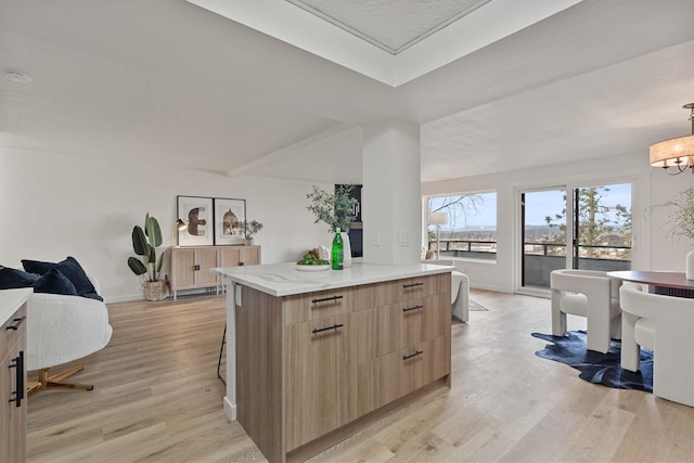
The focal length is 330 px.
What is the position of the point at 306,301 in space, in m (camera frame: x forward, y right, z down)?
(1.59, -0.20, 0.34)

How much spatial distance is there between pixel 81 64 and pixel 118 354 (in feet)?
8.03

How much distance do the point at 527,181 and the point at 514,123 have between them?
2.77 metres

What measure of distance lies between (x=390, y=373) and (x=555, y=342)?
7.75ft

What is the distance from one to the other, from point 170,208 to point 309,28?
499cm

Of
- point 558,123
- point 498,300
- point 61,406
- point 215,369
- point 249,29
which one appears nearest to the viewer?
point 249,29

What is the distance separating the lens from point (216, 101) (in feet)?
9.30

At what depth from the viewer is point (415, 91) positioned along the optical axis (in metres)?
2.18

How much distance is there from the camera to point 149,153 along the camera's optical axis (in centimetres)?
472

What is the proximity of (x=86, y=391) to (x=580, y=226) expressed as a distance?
6.44 meters

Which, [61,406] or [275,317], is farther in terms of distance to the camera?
[61,406]

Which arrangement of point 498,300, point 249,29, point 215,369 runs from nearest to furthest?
point 249,29
point 215,369
point 498,300

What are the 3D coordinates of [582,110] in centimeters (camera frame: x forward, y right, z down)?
(305, 220, -113)

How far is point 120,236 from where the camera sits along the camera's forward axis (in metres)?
5.28

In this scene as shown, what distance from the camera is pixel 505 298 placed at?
5527 millimetres

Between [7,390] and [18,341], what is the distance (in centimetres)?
26

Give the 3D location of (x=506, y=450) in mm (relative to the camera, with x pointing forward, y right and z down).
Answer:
(1720, 841, 1152)

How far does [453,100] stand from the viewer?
233 cm

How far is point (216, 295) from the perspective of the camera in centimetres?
575

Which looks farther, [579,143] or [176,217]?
[176,217]

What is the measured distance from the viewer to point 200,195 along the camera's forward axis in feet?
19.6

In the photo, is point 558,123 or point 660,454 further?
point 558,123

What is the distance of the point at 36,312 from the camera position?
2074 millimetres
